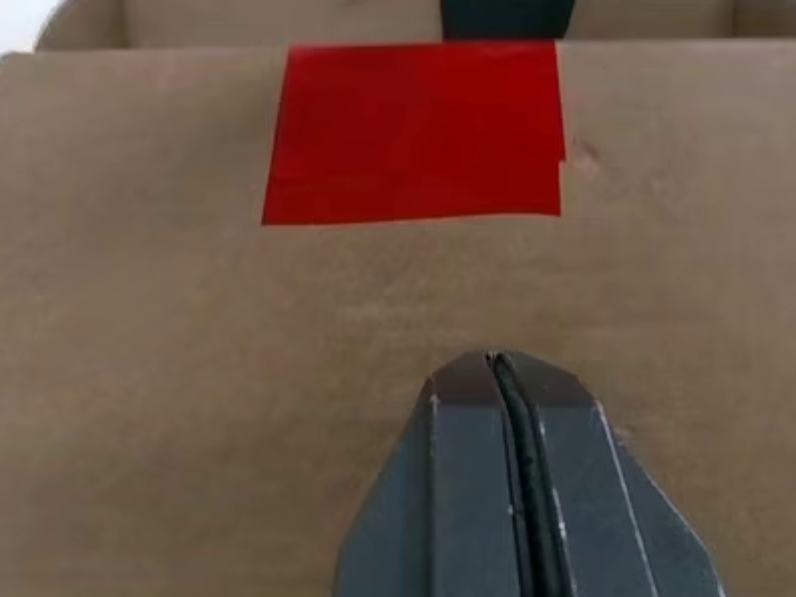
### Relative to the box at x=175, y=326, is the camera's pointing error a rightward one?
yes

### Suppose the box at x=175, y=326 gets flicked horizontally so it crosses the whole picture before leaving. Does it go left or right?
right

